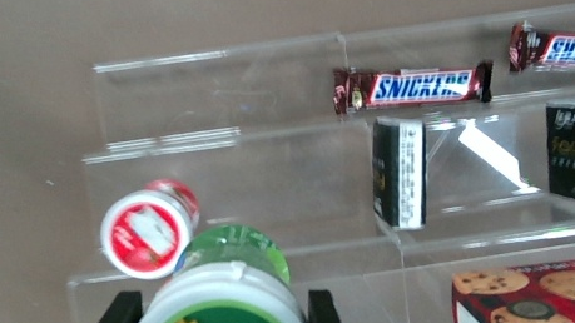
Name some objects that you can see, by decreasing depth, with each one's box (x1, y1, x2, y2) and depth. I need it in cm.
Snickers bar: [333, 60, 492, 115]; 43.2 cm
small black box: [372, 118, 426, 229]; 33.4 cm
red and white bottle: [100, 179, 199, 279]; 30.6 cm

